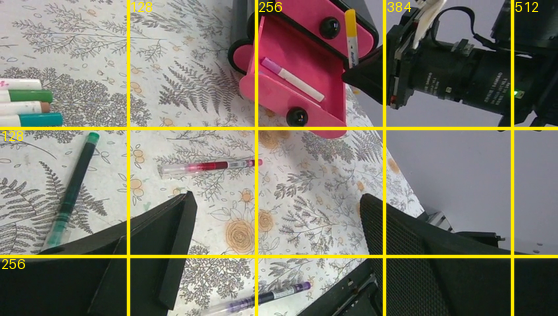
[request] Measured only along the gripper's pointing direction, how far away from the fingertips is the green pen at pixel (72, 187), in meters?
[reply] 0.058
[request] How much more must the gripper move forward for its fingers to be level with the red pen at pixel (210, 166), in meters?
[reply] 0.133
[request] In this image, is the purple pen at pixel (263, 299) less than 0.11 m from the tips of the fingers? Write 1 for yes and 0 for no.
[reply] 0
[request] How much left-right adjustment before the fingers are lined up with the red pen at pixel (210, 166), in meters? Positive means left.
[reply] 0.082
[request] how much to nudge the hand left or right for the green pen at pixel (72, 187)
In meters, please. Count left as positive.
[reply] 0.180
